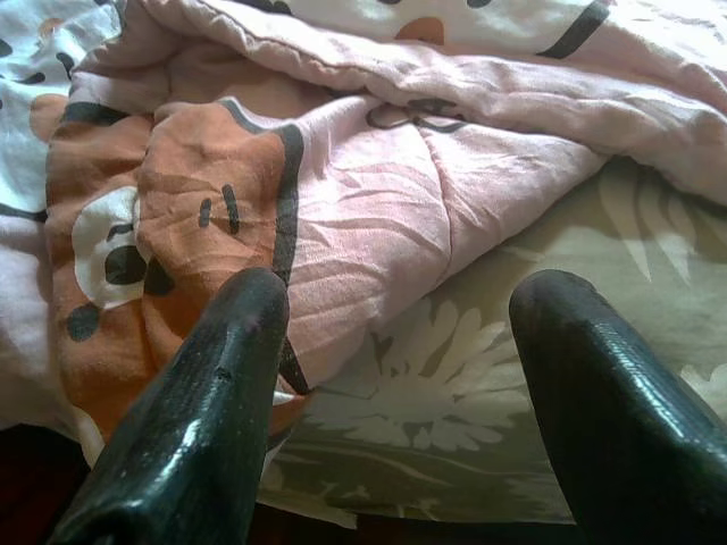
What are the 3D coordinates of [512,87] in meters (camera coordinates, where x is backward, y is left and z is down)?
(-0.221, -0.074, -0.090)

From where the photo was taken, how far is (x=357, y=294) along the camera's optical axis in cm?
17.5

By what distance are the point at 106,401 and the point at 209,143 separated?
0.111 meters

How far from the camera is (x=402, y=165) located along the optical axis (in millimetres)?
203

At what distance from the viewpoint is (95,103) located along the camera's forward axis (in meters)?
0.224

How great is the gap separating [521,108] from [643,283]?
10.2cm

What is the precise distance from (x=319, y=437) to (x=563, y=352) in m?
0.210

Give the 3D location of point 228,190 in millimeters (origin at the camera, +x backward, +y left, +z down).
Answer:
(-181, 53, -33)

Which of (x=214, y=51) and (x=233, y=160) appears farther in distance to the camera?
(x=214, y=51)

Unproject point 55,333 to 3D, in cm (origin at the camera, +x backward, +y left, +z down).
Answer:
(-19.1, 12.8, 2.6)

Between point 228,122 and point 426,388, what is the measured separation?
0.153 m

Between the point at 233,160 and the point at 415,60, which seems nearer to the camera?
the point at 233,160

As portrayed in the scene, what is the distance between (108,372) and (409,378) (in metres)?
0.125

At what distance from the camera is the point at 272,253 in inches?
6.97

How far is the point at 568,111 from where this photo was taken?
0.216m

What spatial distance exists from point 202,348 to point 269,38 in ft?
0.655

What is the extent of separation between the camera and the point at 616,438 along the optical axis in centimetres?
6.3

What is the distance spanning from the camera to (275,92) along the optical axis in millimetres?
225

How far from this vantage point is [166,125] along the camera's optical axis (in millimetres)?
205

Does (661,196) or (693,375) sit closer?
(693,375)

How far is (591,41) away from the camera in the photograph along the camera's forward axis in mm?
225
